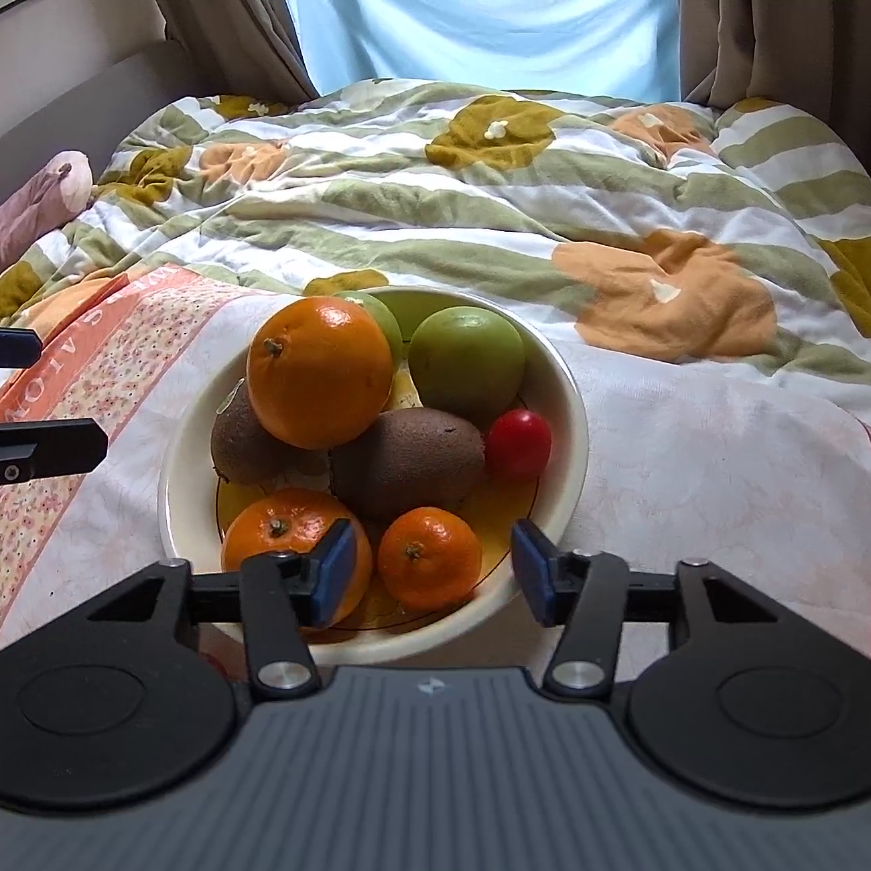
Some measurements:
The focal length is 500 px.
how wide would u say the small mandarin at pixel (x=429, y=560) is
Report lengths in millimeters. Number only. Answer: 40
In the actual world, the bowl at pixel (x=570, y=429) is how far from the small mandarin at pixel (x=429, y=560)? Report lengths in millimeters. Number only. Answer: 78
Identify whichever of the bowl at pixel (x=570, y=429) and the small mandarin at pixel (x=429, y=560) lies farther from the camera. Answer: bowl
